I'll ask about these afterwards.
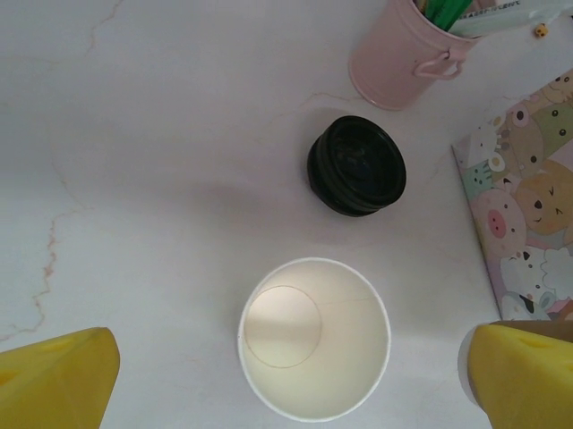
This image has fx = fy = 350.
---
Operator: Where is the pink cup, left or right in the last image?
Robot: right
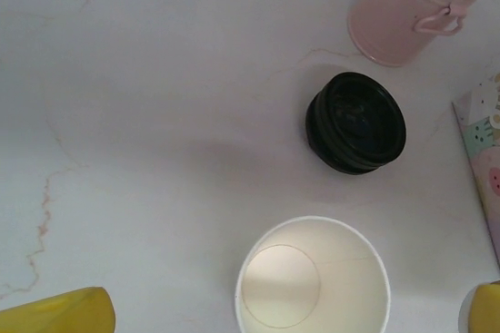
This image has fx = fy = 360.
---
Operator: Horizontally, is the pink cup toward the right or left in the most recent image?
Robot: right
